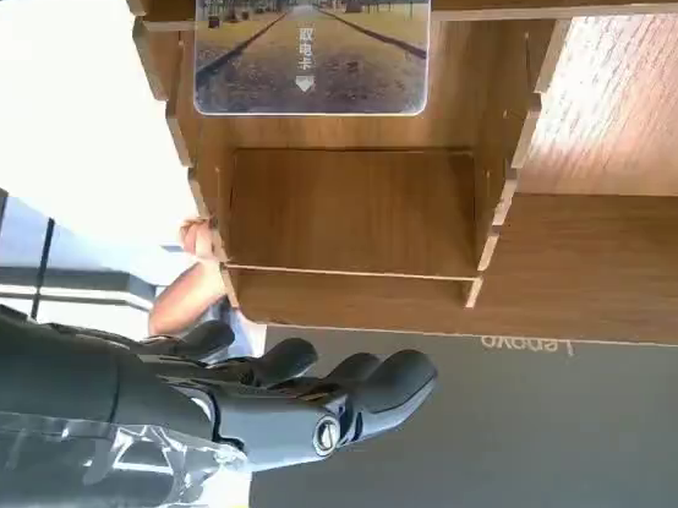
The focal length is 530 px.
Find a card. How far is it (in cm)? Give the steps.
Pixel: (313, 12)
Edge pixels: (196, 28), (428, 28)
Apparent size = 428 - 196 = 232 px
True size ≈ 6.2 cm
Depth = focal length * true size / apparent size = 530 * 6.2 / 232 = 14.2 cm
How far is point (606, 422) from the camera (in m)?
0.317
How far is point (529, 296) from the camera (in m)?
0.229
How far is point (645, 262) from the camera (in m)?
0.226
